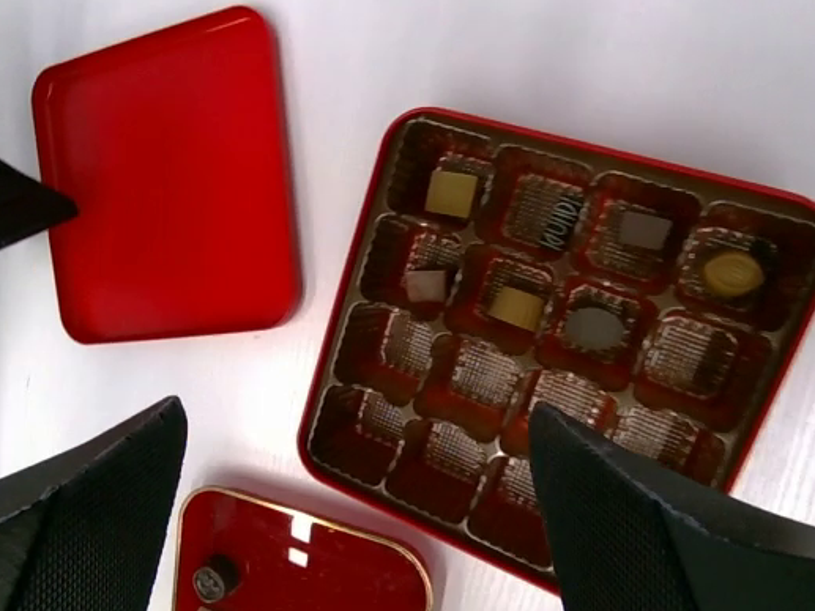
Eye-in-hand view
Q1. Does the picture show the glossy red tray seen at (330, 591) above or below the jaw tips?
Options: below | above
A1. below

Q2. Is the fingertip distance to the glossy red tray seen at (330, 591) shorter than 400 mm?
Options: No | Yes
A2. Yes

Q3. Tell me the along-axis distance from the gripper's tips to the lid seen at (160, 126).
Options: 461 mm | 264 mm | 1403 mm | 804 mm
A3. 264 mm

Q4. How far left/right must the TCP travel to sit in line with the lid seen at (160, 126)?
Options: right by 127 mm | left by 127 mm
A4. left by 127 mm

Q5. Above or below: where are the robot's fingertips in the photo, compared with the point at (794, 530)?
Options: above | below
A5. above

